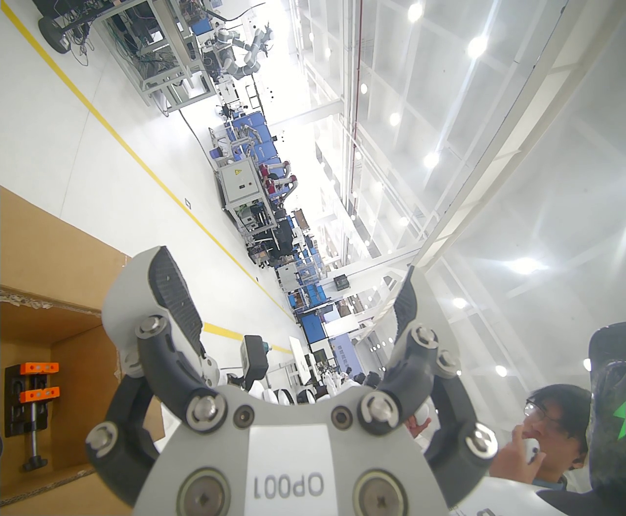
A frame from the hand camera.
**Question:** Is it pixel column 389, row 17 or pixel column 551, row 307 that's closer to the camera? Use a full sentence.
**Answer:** Comparing pixel column 389, row 17 and pixel column 551, row 307, the smaller distance from the camera belongs to pixel column 551, row 307.

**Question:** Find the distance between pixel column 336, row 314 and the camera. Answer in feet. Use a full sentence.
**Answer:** From the lens, pixel column 336, row 314 is about 31.1 feet away.

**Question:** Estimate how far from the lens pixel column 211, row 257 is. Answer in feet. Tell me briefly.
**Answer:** Pixel column 211, row 257 is at a depth of 10.3 feet.

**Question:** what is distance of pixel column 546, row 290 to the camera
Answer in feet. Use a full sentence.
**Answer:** The camera sees pixel column 546, row 290 at a depth of 13.3 feet.

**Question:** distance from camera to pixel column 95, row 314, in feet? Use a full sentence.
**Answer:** Measured from the camera, pixel column 95, row 314 is 1.2 feet away.

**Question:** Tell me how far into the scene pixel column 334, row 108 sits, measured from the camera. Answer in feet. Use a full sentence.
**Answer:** In this image, the depth of pixel column 334, row 108 is roughly 26.1 feet.

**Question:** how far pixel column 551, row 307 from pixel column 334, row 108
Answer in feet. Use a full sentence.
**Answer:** Measured in 3D, the distance from pixel column 551, row 307 to pixel column 334, row 108 is 26.2 feet.

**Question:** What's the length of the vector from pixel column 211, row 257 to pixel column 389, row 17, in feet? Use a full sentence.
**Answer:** A straight line from pixel column 211, row 257 to pixel column 389, row 17 would be 21.7 feet long.

